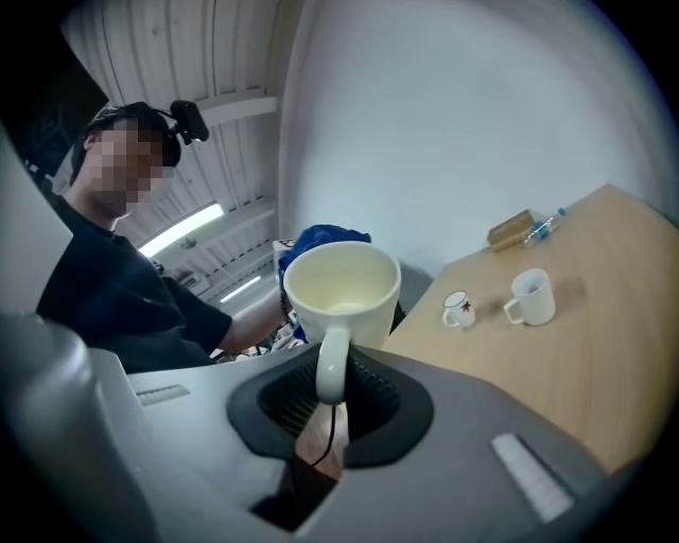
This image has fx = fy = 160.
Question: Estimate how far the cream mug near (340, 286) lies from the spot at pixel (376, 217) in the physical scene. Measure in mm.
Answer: About 1167 mm apart.

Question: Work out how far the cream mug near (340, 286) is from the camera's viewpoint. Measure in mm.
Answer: Roughly 147 mm from the viewpoint.

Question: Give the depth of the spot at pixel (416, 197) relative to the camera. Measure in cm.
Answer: The camera is 86.2 cm from the spot at pixel (416, 197).

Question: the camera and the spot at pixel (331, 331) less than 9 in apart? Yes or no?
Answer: yes

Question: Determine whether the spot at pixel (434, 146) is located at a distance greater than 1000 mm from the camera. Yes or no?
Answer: no

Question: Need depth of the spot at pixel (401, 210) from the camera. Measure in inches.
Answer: Estimated at 39.1 in.

